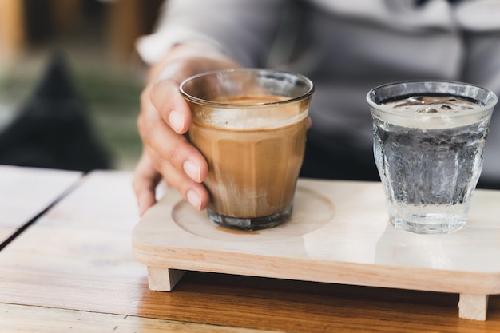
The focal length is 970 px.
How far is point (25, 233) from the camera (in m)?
0.650
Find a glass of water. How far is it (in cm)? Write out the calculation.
Location: (429, 149)
Edges: (426, 232), (432, 81)
Span in the image = √((432 - 426)² + (232 - 81)²) = 151 px
Physical span ≈ 8.9 cm
Depth = focal length · physical span / span in the image = 970 · 8.9 / 151 = 57.2 cm
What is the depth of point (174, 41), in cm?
83.7
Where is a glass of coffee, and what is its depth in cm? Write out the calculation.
Location: (250, 142)
Edges: (245, 69), (255, 228)
Span in the image = √((255 - 245)² + (228 - 69)²) = 159 px
Physical span ≈ 9.7 cm
Depth = focal length · physical span / span in the image = 970 · 9.7 / 159 = 59.2 cm
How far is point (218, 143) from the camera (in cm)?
57.8
